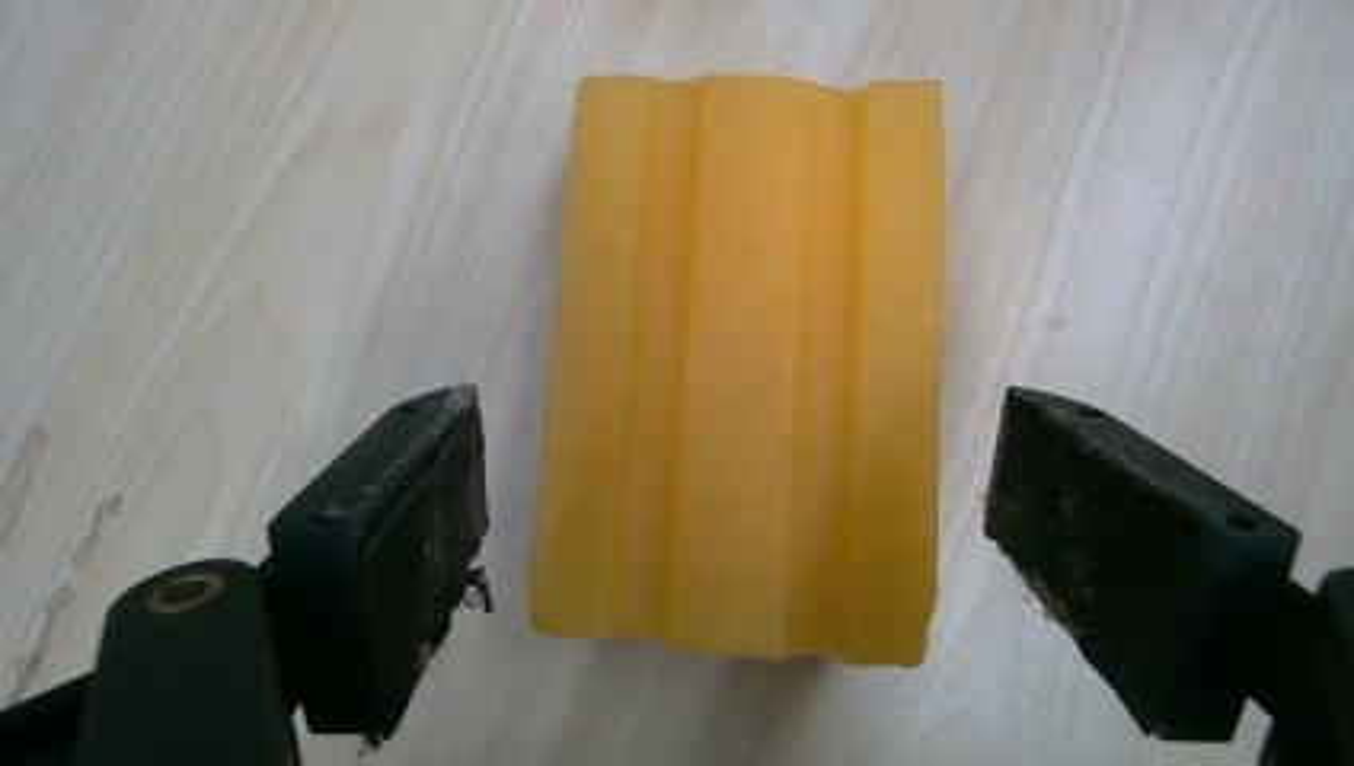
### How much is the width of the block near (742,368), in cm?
approximately 6.9 centimeters

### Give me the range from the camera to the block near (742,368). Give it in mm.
approximately 122 millimeters

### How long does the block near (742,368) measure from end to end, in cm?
approximately 10.4 centimeters

